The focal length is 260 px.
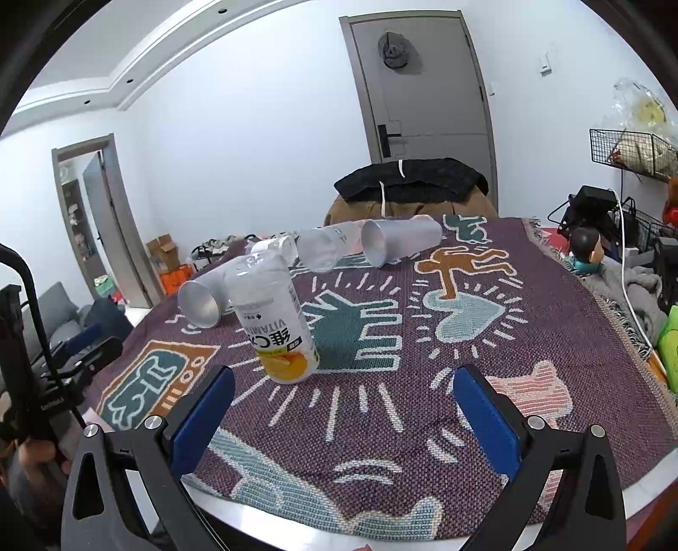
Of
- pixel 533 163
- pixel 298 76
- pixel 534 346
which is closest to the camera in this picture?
pixel 534 346

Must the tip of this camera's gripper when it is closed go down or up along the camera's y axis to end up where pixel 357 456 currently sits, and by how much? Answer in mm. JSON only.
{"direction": "down", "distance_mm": 95}

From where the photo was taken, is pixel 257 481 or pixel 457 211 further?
pixel 457 211

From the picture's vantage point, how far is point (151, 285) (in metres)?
2.39

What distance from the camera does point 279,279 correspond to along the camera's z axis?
22.0 centimetres

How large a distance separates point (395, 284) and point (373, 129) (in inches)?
61.55

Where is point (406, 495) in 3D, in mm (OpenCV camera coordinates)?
(45, 145, 140)

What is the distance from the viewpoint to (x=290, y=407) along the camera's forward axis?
0.758 feet

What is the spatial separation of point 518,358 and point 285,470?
0.796 feet

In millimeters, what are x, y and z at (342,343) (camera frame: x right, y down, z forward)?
(0, 62, 303)

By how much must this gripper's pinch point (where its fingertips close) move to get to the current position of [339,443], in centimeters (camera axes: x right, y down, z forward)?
(-0.4, 9.0, 6.1)

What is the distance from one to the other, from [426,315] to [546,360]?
0.16 m

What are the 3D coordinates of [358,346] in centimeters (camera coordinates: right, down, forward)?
(1.8, 6.3, 29.4)

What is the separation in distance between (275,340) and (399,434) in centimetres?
13.7

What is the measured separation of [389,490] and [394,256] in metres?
0.37

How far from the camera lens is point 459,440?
0.549 feet

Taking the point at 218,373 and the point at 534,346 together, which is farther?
the point at 534,346

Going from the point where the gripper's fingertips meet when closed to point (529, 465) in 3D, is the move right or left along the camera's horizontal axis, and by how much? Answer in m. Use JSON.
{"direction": "right", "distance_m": 0.047}

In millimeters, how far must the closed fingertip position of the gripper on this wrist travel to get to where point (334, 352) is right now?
168

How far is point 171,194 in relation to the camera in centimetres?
202.0

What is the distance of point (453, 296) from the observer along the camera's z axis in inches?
13.40

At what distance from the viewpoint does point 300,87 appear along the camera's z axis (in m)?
1.43

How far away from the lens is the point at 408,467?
0.522 feet

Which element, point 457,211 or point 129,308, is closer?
point 457,211

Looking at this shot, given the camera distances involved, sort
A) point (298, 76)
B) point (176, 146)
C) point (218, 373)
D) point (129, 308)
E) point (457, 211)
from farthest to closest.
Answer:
1. point (129, 308)
2. point (176, 146)
3. point (298, 76)
4. point (457, 211)
5. point (218, 373)

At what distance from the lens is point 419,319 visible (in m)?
0.32

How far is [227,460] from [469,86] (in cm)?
209.2
